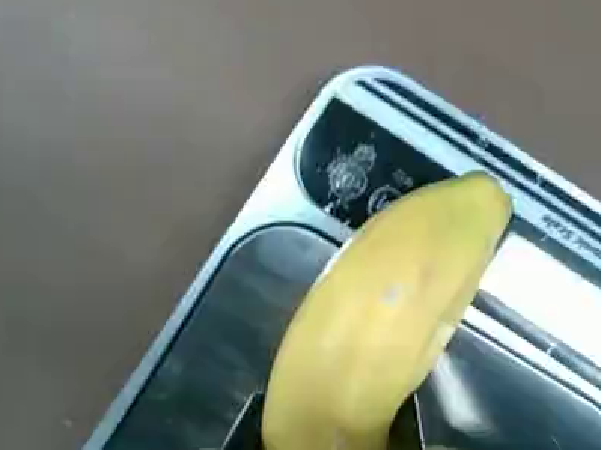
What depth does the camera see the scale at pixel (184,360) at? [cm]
17.9 cm
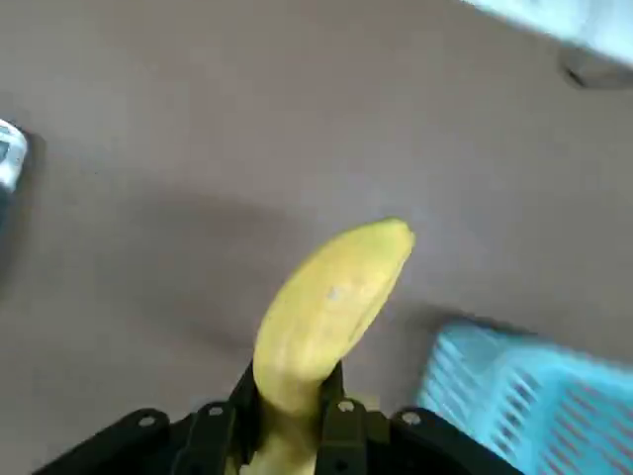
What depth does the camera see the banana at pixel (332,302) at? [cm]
13.5 cm
